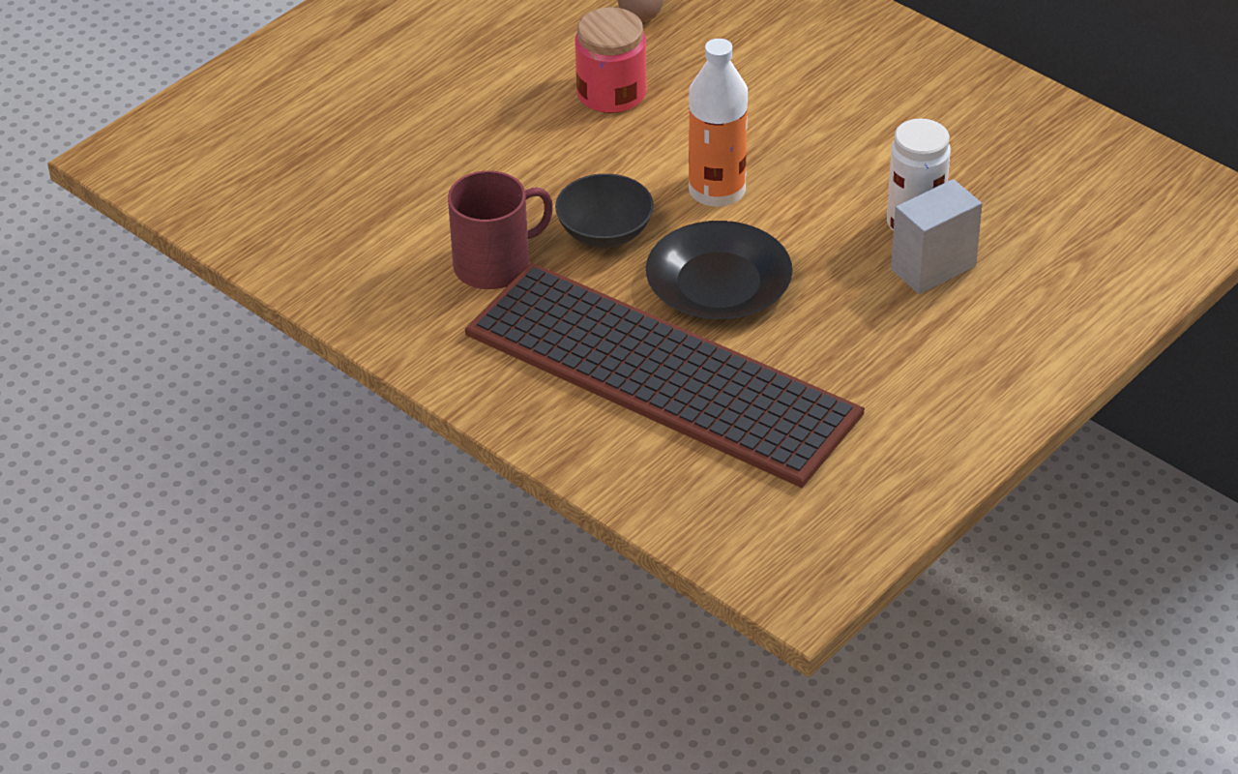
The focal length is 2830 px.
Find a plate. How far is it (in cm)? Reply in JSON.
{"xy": [719, 269], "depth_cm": 321.0}
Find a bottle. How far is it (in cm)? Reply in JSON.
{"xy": [718, 129], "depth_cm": 321.2}
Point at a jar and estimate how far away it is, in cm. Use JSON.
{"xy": [917, 162], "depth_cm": 316.6}
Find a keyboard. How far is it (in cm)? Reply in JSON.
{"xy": [666, 373], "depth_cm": 307.3}
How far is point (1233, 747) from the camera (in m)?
3.566
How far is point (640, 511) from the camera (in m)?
2.952
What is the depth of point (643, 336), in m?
3.115
